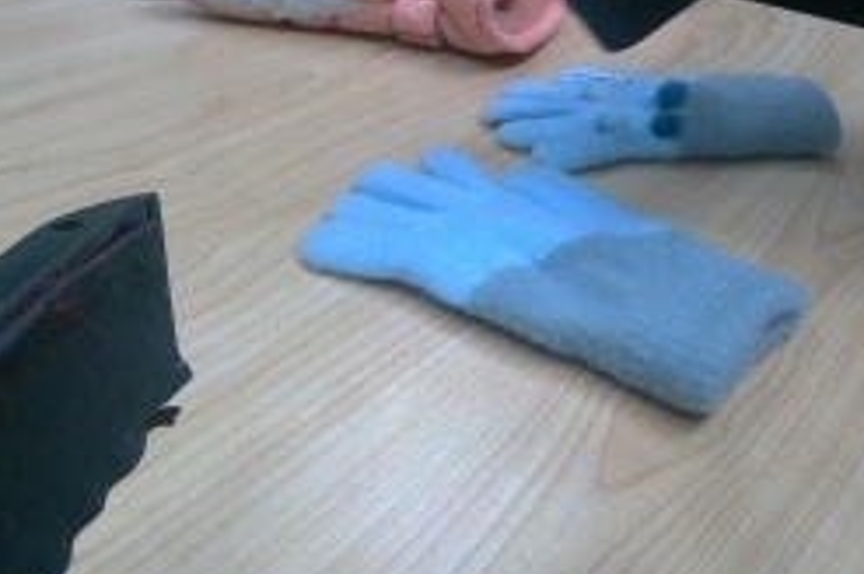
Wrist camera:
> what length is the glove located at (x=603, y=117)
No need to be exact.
close to 135 millimeters
